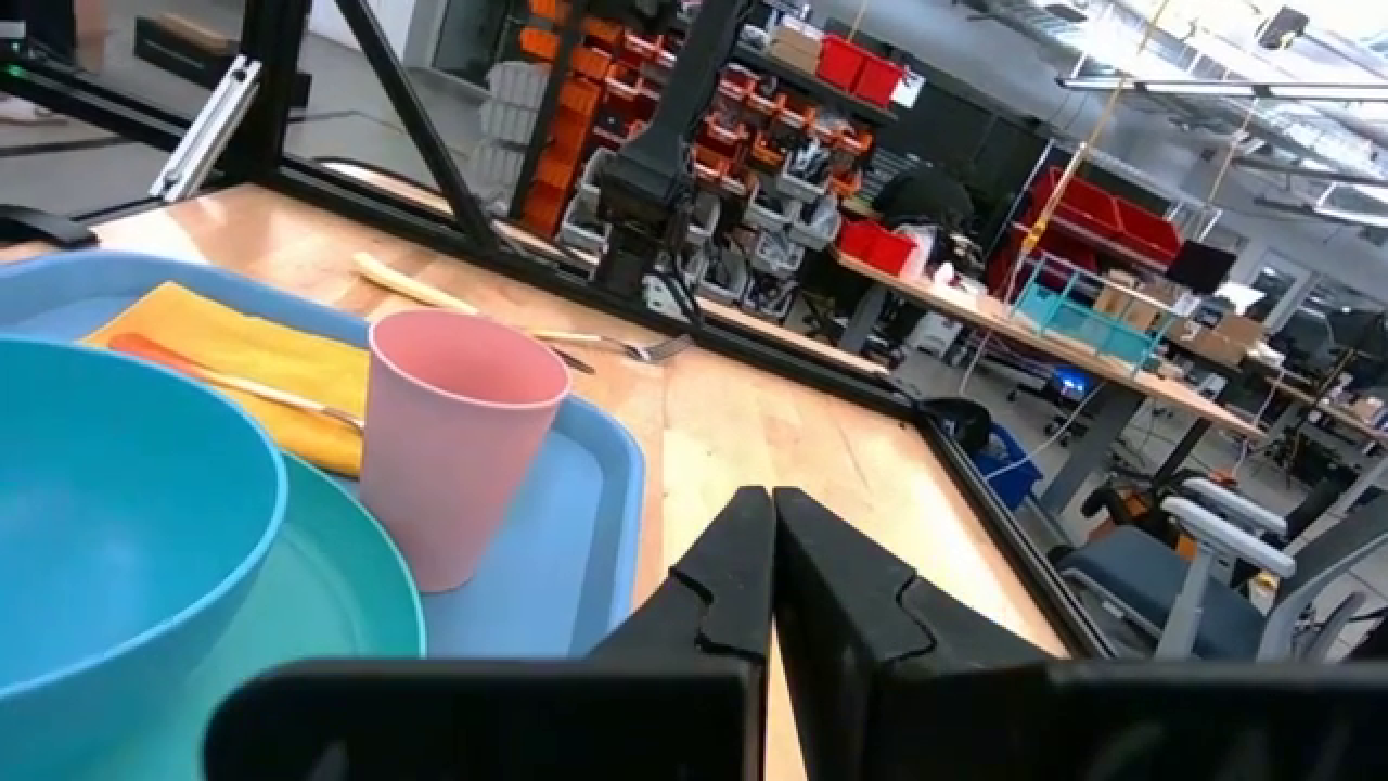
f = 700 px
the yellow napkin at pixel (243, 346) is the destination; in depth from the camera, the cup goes farther
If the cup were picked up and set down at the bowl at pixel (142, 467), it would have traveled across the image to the left.
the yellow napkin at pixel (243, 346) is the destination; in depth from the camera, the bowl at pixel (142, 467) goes farther
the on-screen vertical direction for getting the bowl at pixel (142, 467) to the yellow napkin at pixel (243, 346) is up
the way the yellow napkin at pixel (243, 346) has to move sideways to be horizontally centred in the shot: right.
